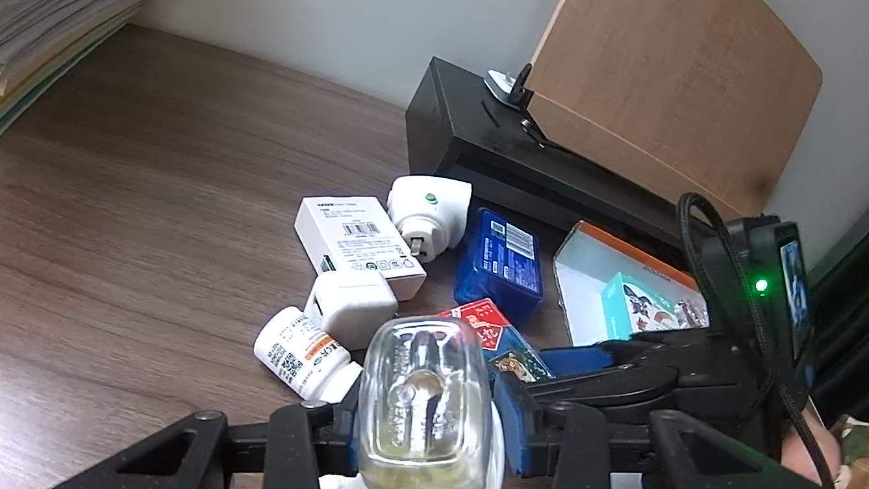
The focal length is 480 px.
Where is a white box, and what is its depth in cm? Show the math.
Location: (345, 234)
Edge pixels: (297, 215), (418, 261)
Size in the image = √((418 − 297)² + (261 − 215)²) = 129 px
True size ≈ 8.5 cm
Depth = focal length × true size / size in the image = 480 × 8.5 / 129 = 31.6 cm
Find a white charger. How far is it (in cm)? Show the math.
Location: (428, 207)
Edge pixels: (388, 212), (466, 225)
Size in the image = √((466 − 388)² + (225 − 212)²) = 79 px
True size ≈ 5.7 cm
Depth = focal length × true size / size in the image = 480 × 5.7 / 79 = 34.6 cm
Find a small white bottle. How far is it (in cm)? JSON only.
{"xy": [302, 354], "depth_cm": 22.0}
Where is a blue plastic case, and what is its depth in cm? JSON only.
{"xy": [500, 269], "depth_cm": 34.1}
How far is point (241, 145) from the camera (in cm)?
36.0
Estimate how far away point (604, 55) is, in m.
0.410
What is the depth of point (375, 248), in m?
0.305
